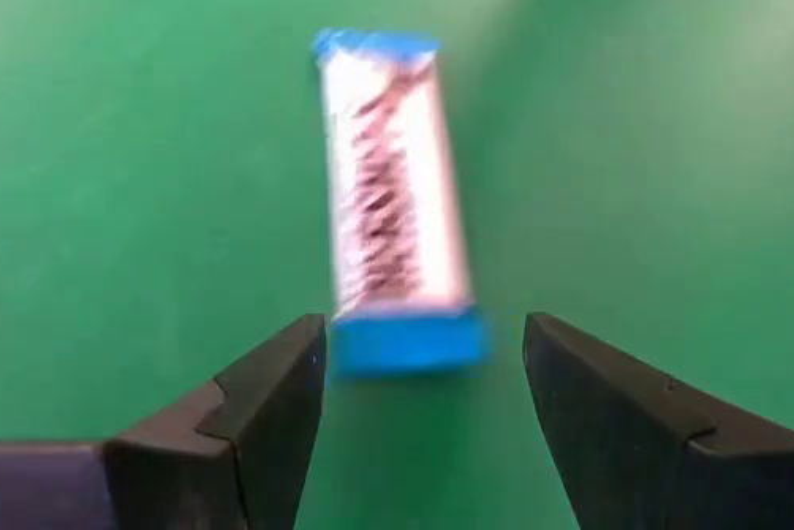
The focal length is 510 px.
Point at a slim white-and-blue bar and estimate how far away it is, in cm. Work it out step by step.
Position in the image: (396, 198)
Edge pixels: (330, 204), (456, 195)
Apparent size = √((456 − 330)² + (204 − 195)²) = 126 px
Actual size ≈ 3.5 cm
Distance from the camera = focal length × actual size / apparent size = 510 × 3.5 / 126 = 14.2 cm
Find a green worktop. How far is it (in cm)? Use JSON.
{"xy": [65, 166], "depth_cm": 12.1}
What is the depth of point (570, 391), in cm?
8.5
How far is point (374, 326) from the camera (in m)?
0.12
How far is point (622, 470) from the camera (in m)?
0.07
